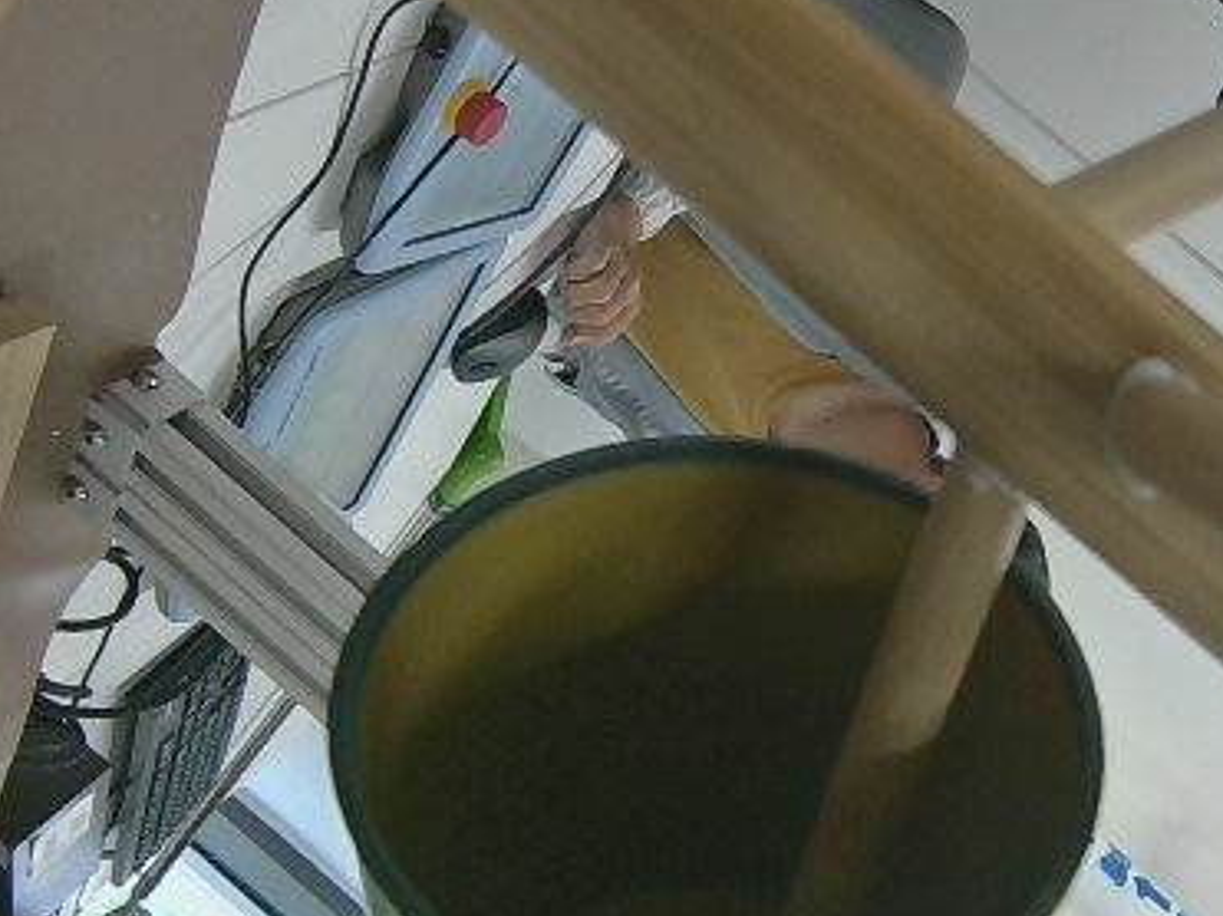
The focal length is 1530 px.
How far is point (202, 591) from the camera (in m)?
0.554
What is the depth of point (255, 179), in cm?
76.9
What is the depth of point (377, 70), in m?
0.798
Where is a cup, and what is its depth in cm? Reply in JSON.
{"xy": [595, 690], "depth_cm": 20.4}
